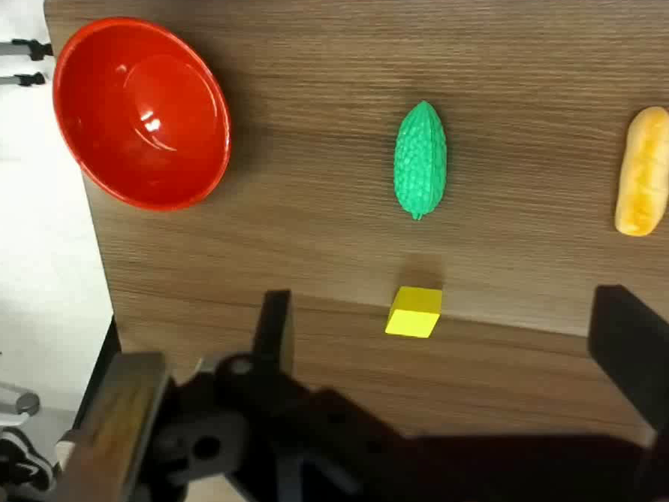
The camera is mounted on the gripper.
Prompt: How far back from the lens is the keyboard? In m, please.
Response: I can't find the keyboard in this picture.

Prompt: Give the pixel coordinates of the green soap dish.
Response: This photo doesn't show any green soap dish.

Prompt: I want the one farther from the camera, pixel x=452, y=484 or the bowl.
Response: From the camera's viewpoint, the farther of pixel x=452, y=484 and the bowl is the bowl.

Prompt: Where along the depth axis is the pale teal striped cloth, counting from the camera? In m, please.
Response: I don't see the pale teal striped cloth anywhere in the frame.

